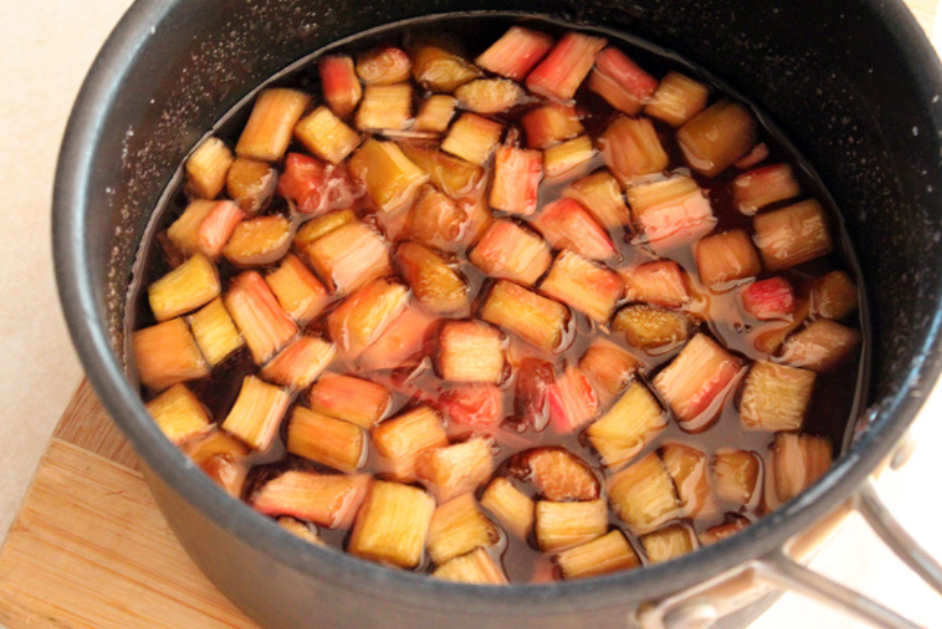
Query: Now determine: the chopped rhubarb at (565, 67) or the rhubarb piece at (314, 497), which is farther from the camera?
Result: chopped rhubarb
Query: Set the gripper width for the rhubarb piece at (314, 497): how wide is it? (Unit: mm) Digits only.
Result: 11
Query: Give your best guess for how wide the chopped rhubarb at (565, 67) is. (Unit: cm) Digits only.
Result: 1.2
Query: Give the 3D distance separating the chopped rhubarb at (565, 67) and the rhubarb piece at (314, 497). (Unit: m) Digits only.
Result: 0.145
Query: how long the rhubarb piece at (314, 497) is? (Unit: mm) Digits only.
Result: 27
